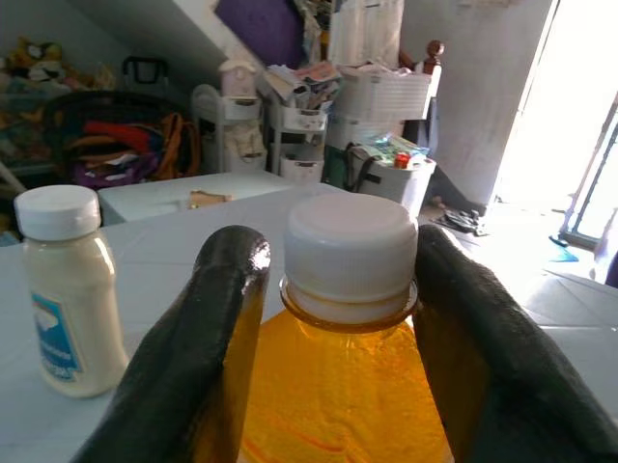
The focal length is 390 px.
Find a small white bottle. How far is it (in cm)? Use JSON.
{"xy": [68, 256], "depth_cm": 22.8}
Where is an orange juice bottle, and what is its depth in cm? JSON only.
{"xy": [340, 394], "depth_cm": 9.0}
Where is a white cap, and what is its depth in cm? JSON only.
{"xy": [56, 212], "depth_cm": 22.0}
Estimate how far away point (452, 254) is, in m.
0.083
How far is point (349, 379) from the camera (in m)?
0.088
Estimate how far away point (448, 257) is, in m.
0.082
